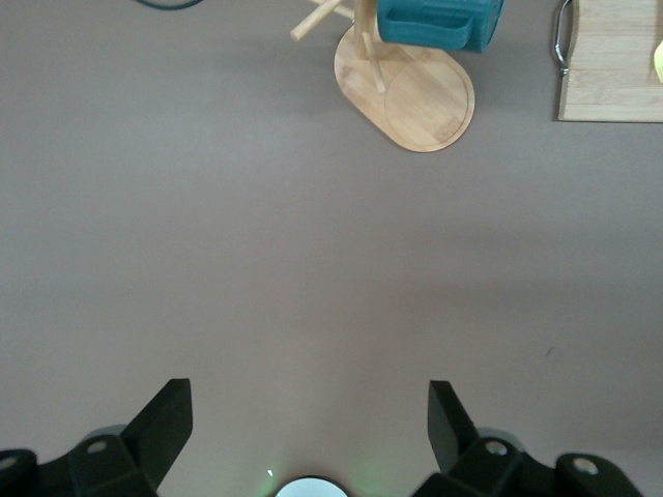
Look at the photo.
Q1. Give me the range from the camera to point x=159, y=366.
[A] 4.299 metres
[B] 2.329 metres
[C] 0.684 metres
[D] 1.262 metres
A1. [C] 0.684 metres

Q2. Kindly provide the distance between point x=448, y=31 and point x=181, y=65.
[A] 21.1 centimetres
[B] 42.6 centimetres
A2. [B] 42.6 centimetres

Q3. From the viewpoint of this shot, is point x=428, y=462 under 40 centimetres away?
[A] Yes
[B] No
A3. [B] No

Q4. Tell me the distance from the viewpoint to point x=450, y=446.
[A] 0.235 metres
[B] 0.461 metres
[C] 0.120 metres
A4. [C] 0.120 metres

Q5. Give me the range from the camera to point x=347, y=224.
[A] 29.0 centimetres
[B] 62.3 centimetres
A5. [B] 62.3 centimetres

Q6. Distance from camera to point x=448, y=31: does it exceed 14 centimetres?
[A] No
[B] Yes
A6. [B] Yes

